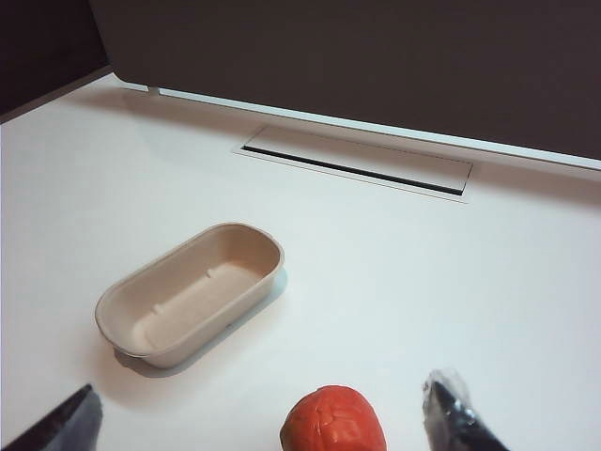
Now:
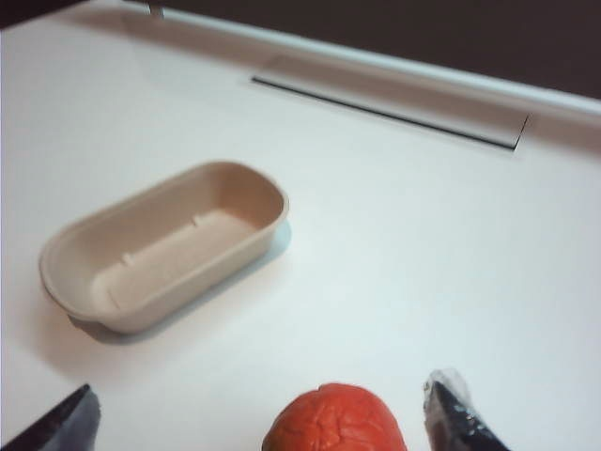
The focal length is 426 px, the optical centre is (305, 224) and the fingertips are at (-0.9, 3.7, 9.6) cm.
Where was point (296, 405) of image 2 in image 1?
[302, 402]
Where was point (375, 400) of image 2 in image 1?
[356, 394]
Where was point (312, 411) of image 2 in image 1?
[313, 403]
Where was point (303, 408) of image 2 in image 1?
[307, 402]
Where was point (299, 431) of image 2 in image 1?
[305, 417]
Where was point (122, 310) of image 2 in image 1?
[160, 349]
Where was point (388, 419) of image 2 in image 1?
[365, 405]
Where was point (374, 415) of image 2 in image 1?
[355, 403]
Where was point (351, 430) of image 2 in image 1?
[340, 412]
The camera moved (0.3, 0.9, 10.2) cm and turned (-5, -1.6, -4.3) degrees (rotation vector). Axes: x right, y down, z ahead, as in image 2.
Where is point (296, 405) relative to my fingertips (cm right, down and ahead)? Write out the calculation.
Same point in image 1: (302, 402)
Lens distortion: small
Corrected for the turn = (302, 402) rotated by (5, 1.6, 4.3) degrees = (302, 360)
Disparity in y = 360 - 405 = -45 px
Pixels from centre = 360 - 224 = 136 px
Depth = (focal length * move down - pixels from centre * move ahead) / disparity = (426 * 0.9 - 136 * 10.2) / (-45) = (383.4 - 1387.2) / (-45) = -1003.8 / (-45) = 22.3 cm
Right of the camera = (x - centre x) * depth / focal length = (296 - 305) * 22.3 / 426 = -0.5 cm
Down from the camera = (y - centre y) * depth / focal length = (405 - 224) * 22.3 / 426 = 9.5 cm
Offset = (right, down, depth) - fingertips = (-0.5, 9.5, 22.3) - (-0.9, 3.7, 9.6) = (0.4, 5.8, 12.7) cm
Would closing now pinch that exact spot? no
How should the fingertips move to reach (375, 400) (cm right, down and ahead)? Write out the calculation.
Same point in image 1: (356, 394)
Lens distortion: small
Corrected for the turn = (356, 394) rotated by (5, 1.6, 4.3) degrees = (355, 356)
Disparity in y = 356 - 400 = -44 px
Pixels from centre = 356 - 224 = 132 px
Depth = (focal length * move down - pixels from centre * move ahead) / disparity = (426 * 0.9 - 132 * 10.2) / (-44) = (383.4 - 1346.4) / (-44) = -963 / (-44) = 21.9 cm
Right of the camera = (x - centre x) * depth / focal length = (375 - 305) * 21.9 / 426 = 3.6 cm
Down from the camera = (y - centre y) * depth / focal length = (400 - 224) * 21.9 / 426 = 9.0 cm
Offset = (right, down, depth) - fingertips = (3.6, 9.0, 21.9) - (-0.9, 3.7, 9.6) = (4.5, 5.3, 12.3) cm
Would closing now pinch that exact spot? no
